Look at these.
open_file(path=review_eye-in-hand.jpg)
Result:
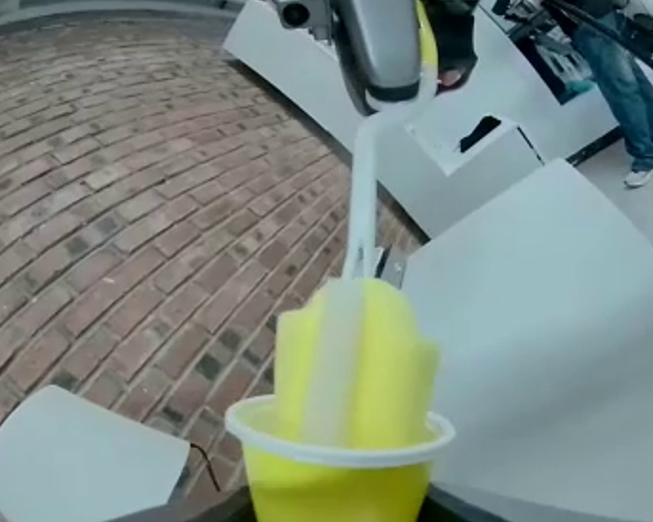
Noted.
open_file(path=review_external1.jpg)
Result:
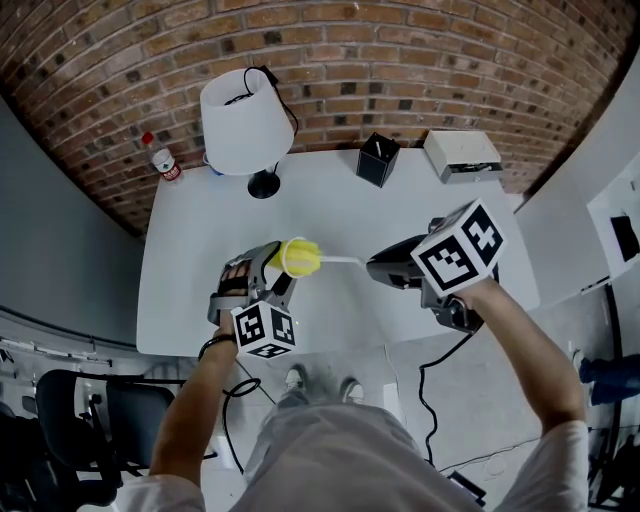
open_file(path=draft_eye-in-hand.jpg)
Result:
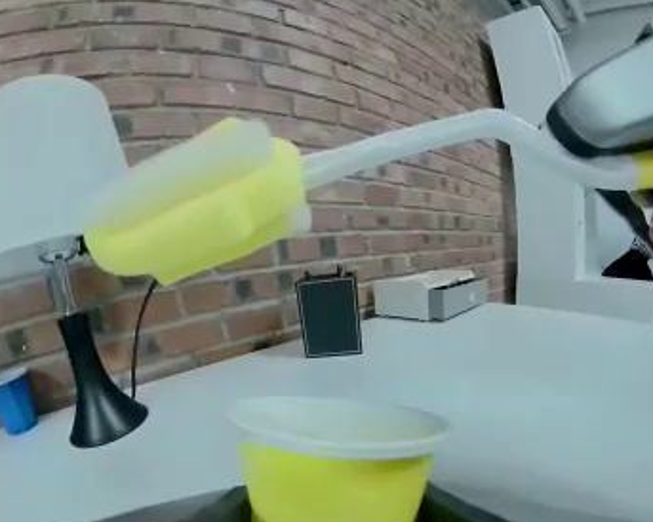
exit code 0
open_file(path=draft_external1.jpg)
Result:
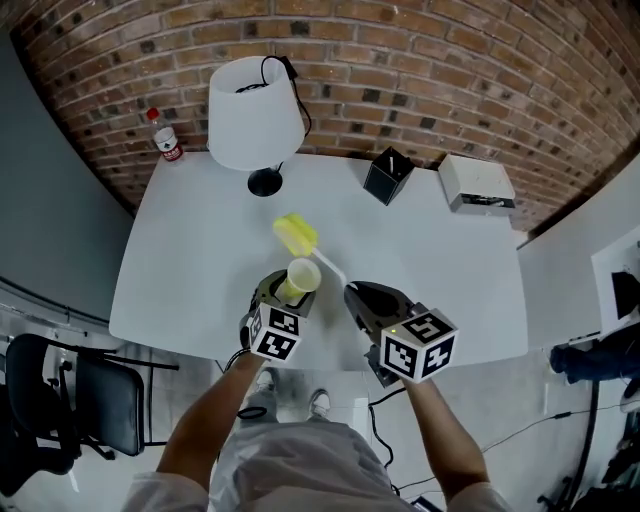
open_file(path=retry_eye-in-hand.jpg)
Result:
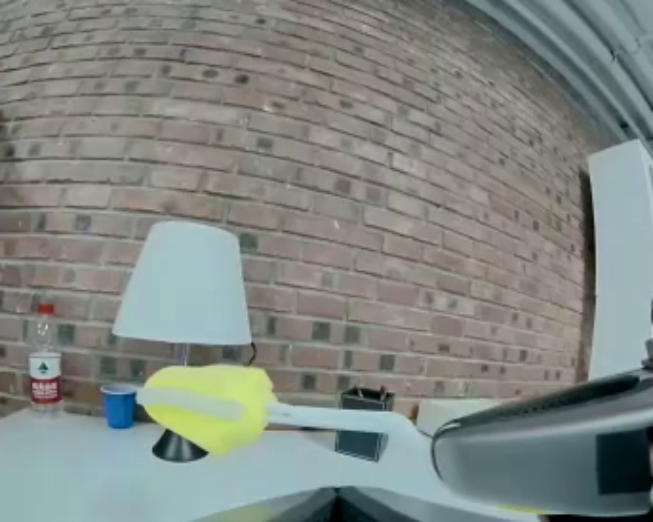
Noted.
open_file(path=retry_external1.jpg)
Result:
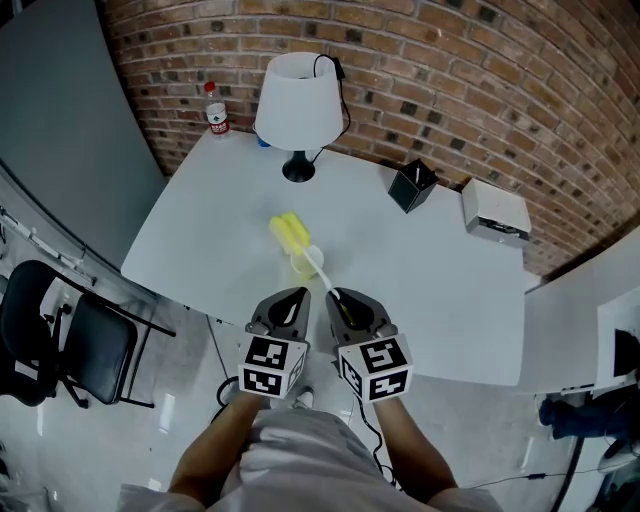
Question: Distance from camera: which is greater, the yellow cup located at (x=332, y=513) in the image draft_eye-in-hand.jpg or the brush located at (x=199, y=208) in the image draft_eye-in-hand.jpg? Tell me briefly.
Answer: Looks like the brush.

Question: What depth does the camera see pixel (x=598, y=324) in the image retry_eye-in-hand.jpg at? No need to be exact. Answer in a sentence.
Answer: That's 877 millimetres.

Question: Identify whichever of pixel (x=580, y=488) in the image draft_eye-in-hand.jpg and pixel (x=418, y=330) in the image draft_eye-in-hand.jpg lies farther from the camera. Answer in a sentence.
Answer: Pixel (x=418, y=330) in the image draft_eye-in-hand.jpg is the farther one.

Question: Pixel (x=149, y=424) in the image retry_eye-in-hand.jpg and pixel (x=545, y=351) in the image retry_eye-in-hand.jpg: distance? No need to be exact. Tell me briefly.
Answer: Approximately 1237 millimetres.

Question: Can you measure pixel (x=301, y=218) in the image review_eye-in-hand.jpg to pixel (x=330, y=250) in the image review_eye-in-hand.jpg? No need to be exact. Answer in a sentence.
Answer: It comes to 136 millimetres.

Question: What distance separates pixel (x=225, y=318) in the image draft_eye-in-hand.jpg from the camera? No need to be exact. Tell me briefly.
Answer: Roughly 476 millimetres from the viewpoint.

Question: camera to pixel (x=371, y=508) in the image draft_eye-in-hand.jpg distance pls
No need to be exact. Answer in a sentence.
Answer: It's roughly 50 millimetres from the lens.

